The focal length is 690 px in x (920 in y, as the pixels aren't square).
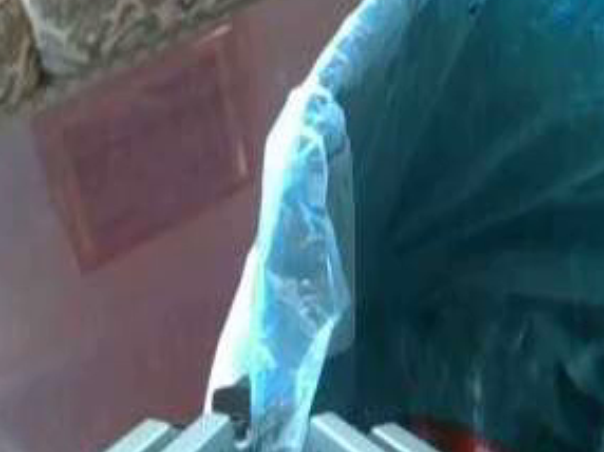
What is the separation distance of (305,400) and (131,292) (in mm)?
454

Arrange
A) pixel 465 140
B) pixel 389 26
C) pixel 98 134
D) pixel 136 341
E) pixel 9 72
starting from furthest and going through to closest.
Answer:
pixel 9 72 > pixel 98 134 > pixel 136 341 > pixel 465 140 > pixel 389 26

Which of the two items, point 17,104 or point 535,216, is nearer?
point 535,216

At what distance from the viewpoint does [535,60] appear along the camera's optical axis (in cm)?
29.1

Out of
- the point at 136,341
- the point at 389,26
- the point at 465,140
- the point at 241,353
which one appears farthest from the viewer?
the point at 136,341

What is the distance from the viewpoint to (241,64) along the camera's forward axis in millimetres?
799

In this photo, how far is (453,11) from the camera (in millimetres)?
273

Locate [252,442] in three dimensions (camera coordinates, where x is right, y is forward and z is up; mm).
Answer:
(-14, 188, -44)

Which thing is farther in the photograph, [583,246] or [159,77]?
[159,77]

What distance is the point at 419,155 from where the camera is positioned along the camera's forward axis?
0.303 m

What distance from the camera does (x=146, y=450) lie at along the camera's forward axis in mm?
169

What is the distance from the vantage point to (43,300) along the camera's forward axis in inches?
24.46

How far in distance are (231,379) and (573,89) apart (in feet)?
0.584

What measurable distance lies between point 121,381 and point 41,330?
9.6 centimetres

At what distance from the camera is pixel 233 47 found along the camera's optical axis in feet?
2.707

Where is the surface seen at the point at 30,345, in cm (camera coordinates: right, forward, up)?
(-24.2, 59.3, -8.0)

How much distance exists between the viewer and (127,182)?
0.701 meters

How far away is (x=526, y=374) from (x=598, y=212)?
72 mm

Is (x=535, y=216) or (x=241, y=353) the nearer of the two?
(x=241, y=353)

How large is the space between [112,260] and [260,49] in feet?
0.928

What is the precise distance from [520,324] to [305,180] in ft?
0.604

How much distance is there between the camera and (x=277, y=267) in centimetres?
19.8

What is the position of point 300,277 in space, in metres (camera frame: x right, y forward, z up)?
(-0.001, 0.199, -0.011)
